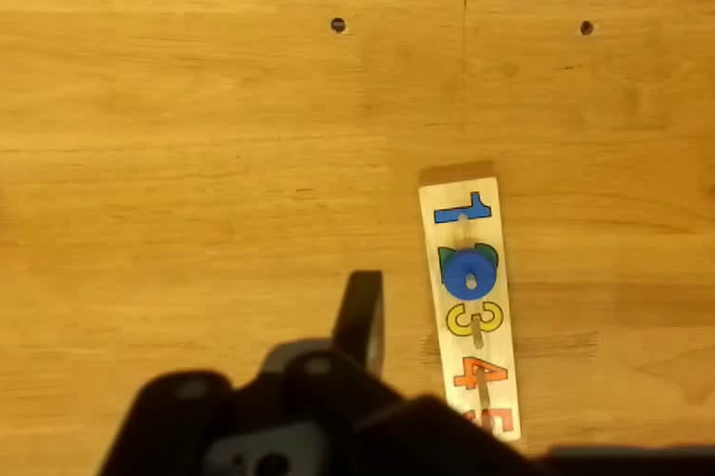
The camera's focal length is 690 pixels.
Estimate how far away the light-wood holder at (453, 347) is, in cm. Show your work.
Physical size ~ 5.5 cm
Edges: (436, 317), (510, 308)
Size in pixels = sqrt((510 - 436)**2 + (317 - 308)**2) = 75 px
Depth = focal length * physical size / size in pixels = 690 * 5.5 / 75 = 50.6 cm
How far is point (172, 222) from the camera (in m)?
0.47
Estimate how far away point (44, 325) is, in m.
0.49
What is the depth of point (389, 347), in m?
0.51
